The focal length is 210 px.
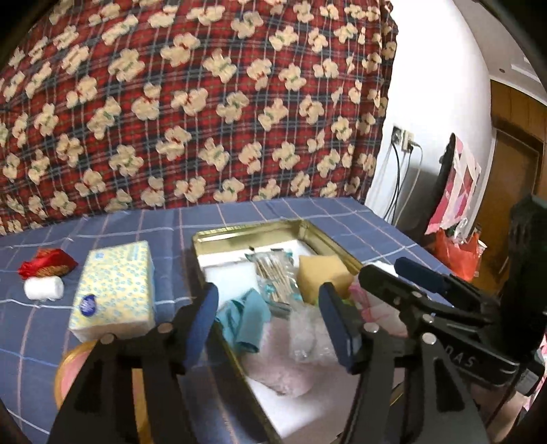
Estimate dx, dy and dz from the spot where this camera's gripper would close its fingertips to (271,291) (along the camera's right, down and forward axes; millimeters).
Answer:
(5, 31, 102)

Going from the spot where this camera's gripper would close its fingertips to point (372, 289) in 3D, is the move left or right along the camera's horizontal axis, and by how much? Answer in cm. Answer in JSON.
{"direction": "right", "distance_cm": 7.3}

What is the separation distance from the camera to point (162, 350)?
6.0cm

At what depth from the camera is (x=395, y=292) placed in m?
0.109

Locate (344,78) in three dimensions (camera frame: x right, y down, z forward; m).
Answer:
(0.210, -0.425, 0.428)

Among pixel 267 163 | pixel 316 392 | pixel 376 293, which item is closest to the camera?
pixel 376 293

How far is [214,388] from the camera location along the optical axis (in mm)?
148

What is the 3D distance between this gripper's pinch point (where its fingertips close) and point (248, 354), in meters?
0.073

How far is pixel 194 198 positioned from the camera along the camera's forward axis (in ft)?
1.571

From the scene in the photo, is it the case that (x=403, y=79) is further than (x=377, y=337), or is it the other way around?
(x=403, y=79)

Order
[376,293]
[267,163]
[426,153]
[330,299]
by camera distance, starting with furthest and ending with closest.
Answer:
1. [426,153]
2. [267,163]
3. [376,293]
4. [330,299]

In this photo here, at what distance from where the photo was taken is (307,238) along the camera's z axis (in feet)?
1.182

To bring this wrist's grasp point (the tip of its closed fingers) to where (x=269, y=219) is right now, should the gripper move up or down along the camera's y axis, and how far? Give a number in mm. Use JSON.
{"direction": "up", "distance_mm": 67}

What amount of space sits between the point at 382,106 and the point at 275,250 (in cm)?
59.2

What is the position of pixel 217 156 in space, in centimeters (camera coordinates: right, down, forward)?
(-11.4, -17.8, 44.7)

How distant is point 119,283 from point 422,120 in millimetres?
1125

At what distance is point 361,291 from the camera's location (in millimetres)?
206

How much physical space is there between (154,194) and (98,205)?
5.68 inches

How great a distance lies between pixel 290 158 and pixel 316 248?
0.285 metres

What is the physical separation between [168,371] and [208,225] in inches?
14.60

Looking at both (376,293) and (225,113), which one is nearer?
(376,293)

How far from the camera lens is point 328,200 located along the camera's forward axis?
0.608m

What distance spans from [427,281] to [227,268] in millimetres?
197

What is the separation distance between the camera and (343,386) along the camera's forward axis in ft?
0.510

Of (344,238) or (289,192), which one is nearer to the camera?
(344,238)

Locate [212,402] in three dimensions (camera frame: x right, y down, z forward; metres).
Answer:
(-0.049, 0.149, 0.136)

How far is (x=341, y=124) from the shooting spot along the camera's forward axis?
52.3cm
